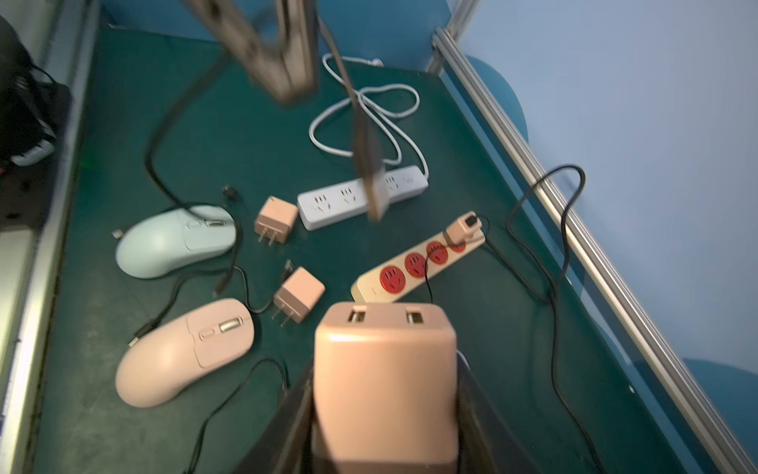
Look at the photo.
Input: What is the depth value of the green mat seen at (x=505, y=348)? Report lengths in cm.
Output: about 41 cm
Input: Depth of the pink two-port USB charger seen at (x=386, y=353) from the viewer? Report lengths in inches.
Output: about 3 in
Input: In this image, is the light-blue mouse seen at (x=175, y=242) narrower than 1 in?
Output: no
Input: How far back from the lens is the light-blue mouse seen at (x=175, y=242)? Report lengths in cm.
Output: about 29 cm
